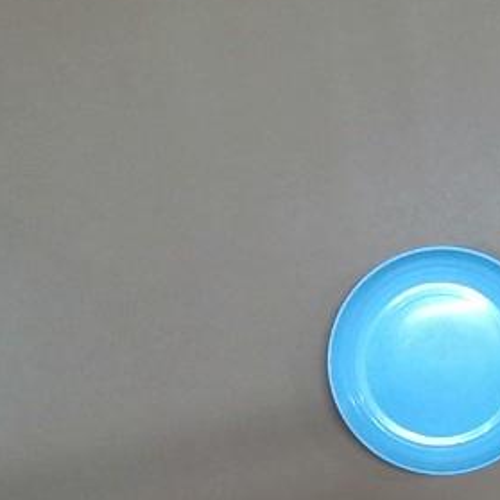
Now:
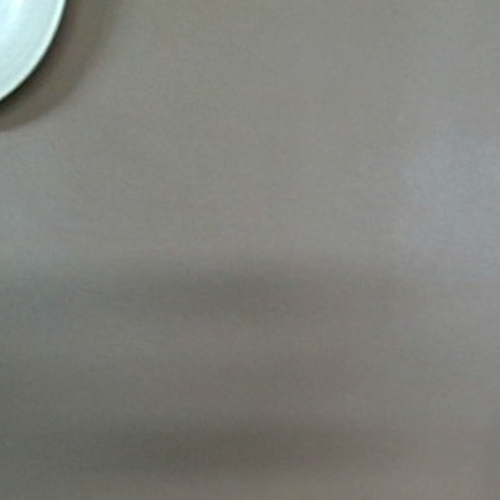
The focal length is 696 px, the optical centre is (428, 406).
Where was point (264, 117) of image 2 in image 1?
[78, 170]
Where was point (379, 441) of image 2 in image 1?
[212, 384]
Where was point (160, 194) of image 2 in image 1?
[18, 238]
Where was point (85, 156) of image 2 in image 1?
out of view
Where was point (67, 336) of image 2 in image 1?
out of view
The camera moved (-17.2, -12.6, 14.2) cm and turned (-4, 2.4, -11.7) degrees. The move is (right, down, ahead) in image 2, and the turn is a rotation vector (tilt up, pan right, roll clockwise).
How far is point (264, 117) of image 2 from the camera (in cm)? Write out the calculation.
Same point in image 1: (78, 170)
Lens distortion: small
Corrected for the turn = (78, 170) rotated by (4, -2.4, 11.7) degrees = (93, 35)
Parallax in x = 93 - 264 = -171 px
Pixels from centre = 93 - 428 = -335 px
Depth = (focal length * move right - pixels from centre * move ahead) / parallax = (696 * (-17.2) - (-335) * 14.2) / (-171) = (-11971.2 - (-4757)) / (-171) = -7214.2 / (-171) = 42.2 cm
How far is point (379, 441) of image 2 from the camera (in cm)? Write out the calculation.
Same point in image 1: (212, 384)
Lens distortion: small
Corrected for the turn = (212, 384) rotated by (4, -2.4, 11.7) degrees = (192, 287)
Parallax in x = 192 - 379 = -187 px
Pixels from centre = 192 - 428 = -236 px
Depth = (focal length * move right - pixels from centre * move ahead) / parallax = (696 * (-17.2) - (-236) * 14.2) / (-187) = (-11971.2 - (-3351.2)) / (-187) = -8620 / (-187) = 46.1 cm
